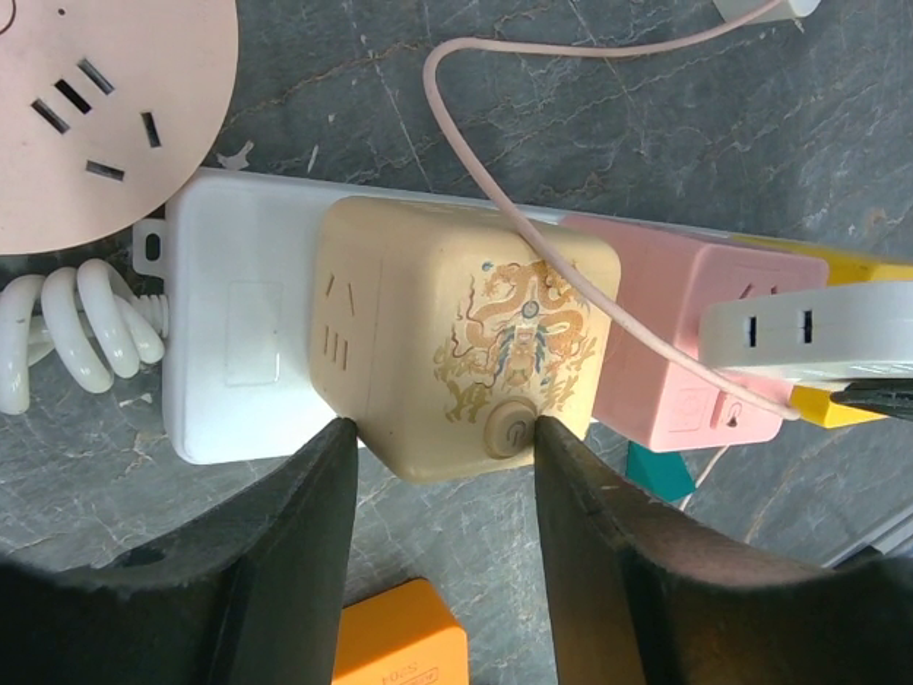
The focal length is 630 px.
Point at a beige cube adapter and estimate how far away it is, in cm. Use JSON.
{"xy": [456, 343], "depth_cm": 12.8}
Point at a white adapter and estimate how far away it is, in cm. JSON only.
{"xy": [826, 336], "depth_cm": 13.1}
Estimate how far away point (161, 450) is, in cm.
19.7
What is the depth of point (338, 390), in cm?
15.5
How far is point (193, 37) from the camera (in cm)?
14.0
